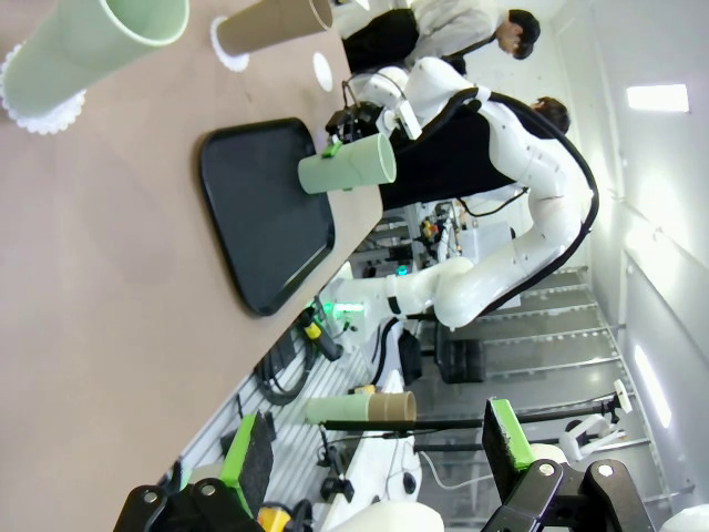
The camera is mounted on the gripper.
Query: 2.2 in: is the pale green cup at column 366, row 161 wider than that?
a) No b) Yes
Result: b
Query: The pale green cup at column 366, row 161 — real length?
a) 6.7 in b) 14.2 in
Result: a
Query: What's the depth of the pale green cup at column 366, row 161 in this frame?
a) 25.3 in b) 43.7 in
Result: a
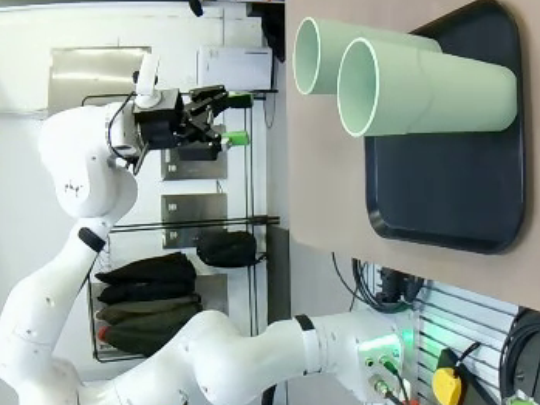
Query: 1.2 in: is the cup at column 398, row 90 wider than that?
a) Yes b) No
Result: a
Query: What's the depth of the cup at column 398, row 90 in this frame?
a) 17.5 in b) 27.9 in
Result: a
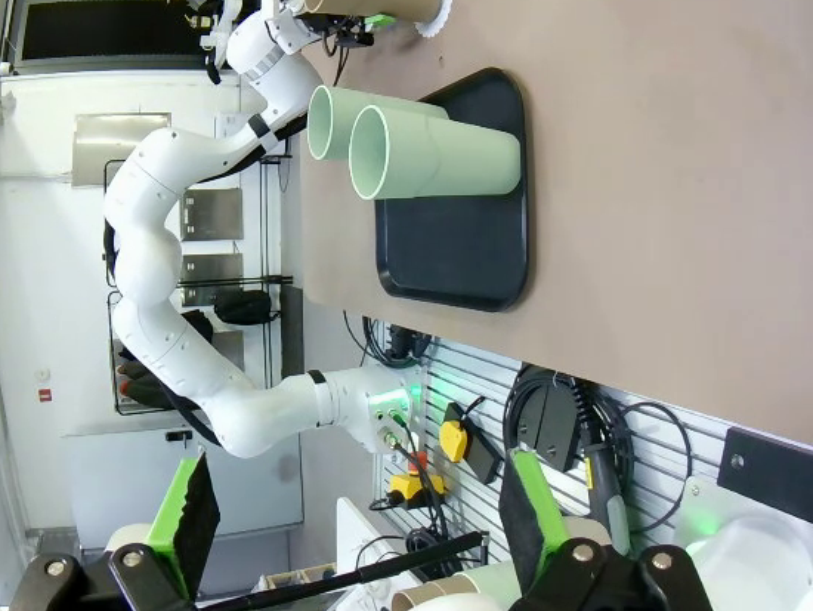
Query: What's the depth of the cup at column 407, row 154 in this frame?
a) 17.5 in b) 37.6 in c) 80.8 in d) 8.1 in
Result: a
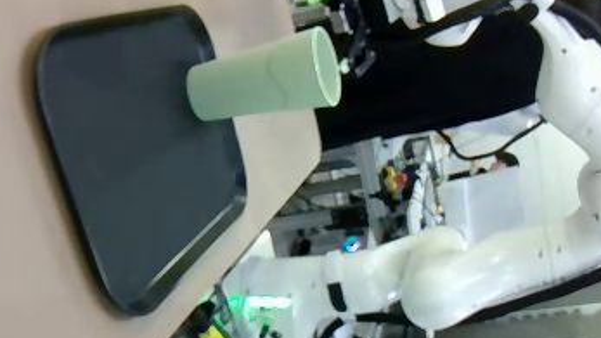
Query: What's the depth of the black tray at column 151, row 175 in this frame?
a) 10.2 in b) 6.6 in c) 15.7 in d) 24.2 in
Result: d
